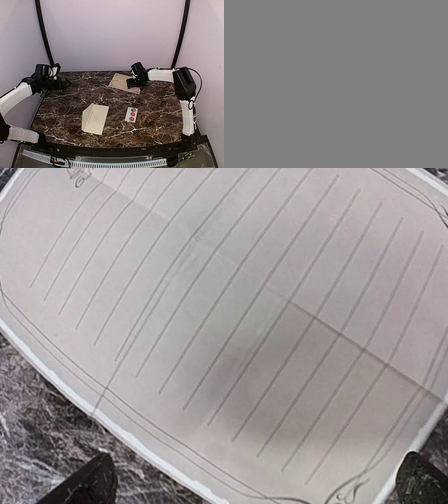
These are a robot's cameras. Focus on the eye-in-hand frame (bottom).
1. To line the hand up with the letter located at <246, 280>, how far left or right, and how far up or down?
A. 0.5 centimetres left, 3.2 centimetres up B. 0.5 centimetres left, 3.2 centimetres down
A.
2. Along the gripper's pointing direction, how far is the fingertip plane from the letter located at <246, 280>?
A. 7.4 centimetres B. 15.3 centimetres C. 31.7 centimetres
A.
